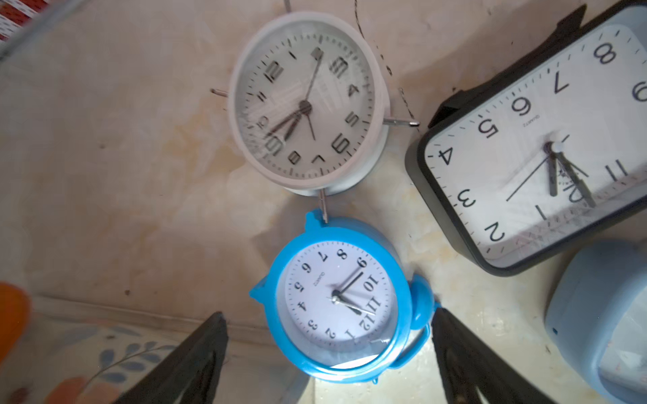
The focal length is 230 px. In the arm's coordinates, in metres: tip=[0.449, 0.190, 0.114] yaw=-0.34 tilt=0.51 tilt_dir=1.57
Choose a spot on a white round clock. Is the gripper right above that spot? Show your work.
White round clock: pixel (308, 101)
Spot straight below the gripper: (345, 274)
Error right in the picture ≈ -0.024 m
Error up in the picture ≈ 0.112 m
Picture right, in the arm's axes = (cos(yaw), sin(yaw)) = (cos(-0.34), sin(-0.34)) = (0.943, -0.333)
Picture up, in the arm's axes = (-sin(yaw), cos(yaw)) = (0.333, 0.943)
Move = error right × picture right + error up × picture up = -0.024 × (0.943, -0.333) + 0.112 × (0.333, 0.943) = (0.015, 0.114) m
New position = tip + move = (0.449, 0.190) + (0.015, 0.114) = (0.464, 0.304) m
Length of the move = √(0.015² + 0.114²) = 0.115 m
Lined up (within 0.02 m)? 0.115 ≥ 0.02, so no
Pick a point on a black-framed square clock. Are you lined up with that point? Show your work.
Black-framed square clock: pixel (540, 146)
Spot straight below the gripper: (345, 274)
Error right in the picture ≈ 0.121 m
Error up in the picture ≈ 0.082 m
Picture right, in the arm's axes = (cos(yaw), sin(yaw)) = (cos(-0.34), sin(-0.34)) = (0.943, -0.333)
Picture up, in the arm's axes = (-sin(yaw), cos(yaw)) = (0.333, 0.943)
Move = error right × picture right + error up × picture up = 0.121 × (0.943, -0.333) + 0.082 × (0.333, 0.943) = (0.141, 0.037) m
New position = tip + move = (0.449, 0.190) + (0.141, 0.037) = (0.590, 0.227) m
Length of the move = √(0.141² + 0.037²) = 0.146 m
Lined up (within 0.02 m)? 0.146 ≥ 0.02, so no
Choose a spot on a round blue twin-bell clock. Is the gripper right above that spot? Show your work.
Round blue twin-bell clock: pixel (342, 308)
Spot straight below the gripper: (345, 274)
Error right in the picture ≈ -0.002 m
Error up in the picture ≈ -0.025 m
Picture right, in the arm's axes = (cos(yaw), sin(yaw)) = (cos(-0.34), sin(-0.34)) = (0.943, -0.333)
Picture up, in the arm's axes = (-sin(yaw), cos(yaw)) = (0.333, 0.943)
Move = error right × picture right + error up × picture up = -0.002 × (0.943, -0.333) + (-0.025) × (0.333, 0.943) = (-0.010, -0.023) m
New position = tip + move = (0.449, 0.190) + (-0.010, -0.023) = (0.439, 0.167) m
Length of the move = √((-0.010)² + (-0.023)²) = 0.025 m
Lined up (within 0.02 m)? 0.025 ≥ 0.02, so no
